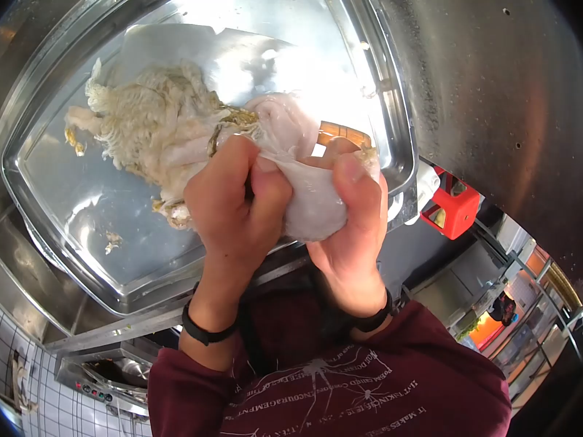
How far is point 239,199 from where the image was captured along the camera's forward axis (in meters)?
0.13

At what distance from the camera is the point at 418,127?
29.1 cm

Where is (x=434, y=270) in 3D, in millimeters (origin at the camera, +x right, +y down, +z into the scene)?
(1666, 606, 2166)

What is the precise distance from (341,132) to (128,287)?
0.43m

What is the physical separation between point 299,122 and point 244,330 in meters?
0.36

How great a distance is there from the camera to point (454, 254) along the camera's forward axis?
6.982 feet

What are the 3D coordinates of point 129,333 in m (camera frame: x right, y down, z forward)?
(-0.407, 0.298, 0.401)

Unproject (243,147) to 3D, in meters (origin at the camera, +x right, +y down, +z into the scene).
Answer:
(-0.027, -0.040, 0.120)

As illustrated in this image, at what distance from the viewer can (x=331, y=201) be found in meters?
0.13

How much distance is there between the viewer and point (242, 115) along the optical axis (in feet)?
0.68

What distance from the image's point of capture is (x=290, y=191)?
0.13m

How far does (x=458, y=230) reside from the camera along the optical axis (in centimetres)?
119.0

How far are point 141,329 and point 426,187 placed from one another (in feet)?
4.26

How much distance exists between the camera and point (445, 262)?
6.981ft

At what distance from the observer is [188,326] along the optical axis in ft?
0.71
